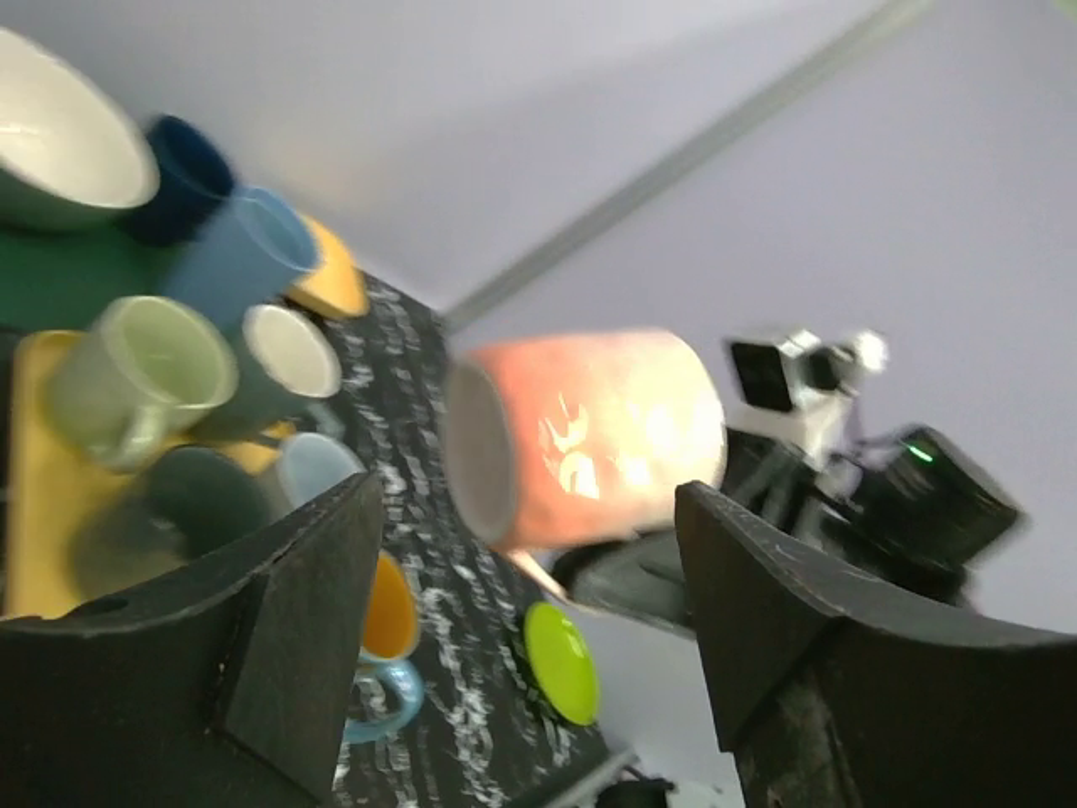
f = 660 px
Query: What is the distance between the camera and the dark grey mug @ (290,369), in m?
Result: That's 0.492 m.
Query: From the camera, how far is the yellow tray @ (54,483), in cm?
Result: Looks like 41.0 cm.
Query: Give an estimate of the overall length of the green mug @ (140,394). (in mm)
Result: Roughly 117 mm at its longest.
